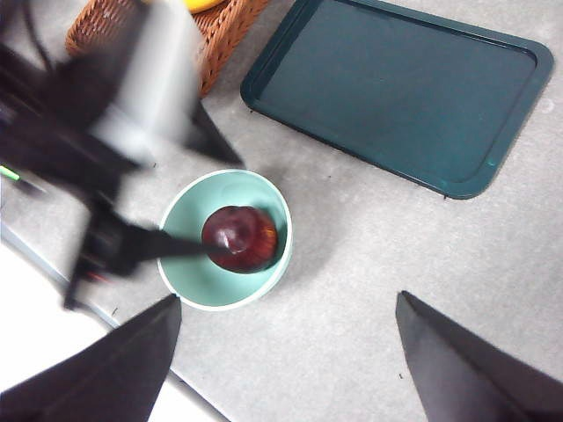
Tell me the name of whichever is closer to the gripper's fingertips, the basket seen at (233, 21) or the bowl seen at (189, 294).
the bowl
In the camera image, which side of the gripper is the plum seen at (239, 238) on: left or right?
left
Is the basket seen at (233, 21) down or up from the plum seen at (239, 238) as it appears in the image?
up
